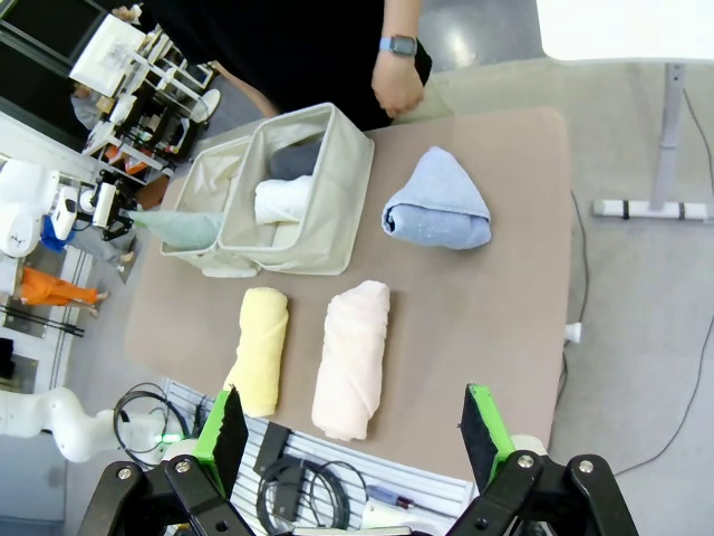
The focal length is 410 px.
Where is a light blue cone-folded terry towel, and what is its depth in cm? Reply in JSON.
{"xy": [440, 209], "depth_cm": 50.8}
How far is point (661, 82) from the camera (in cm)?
126.8
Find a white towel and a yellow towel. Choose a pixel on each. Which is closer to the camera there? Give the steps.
White towel: pixel (348, 390), depth: about 56.8 cm
Yellow towel: pixel (253, 374), depth: about 68.1 cm
Depths: 56.8 < 68.1
Answer: white towel
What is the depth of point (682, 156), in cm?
117.1
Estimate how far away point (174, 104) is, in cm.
300.9
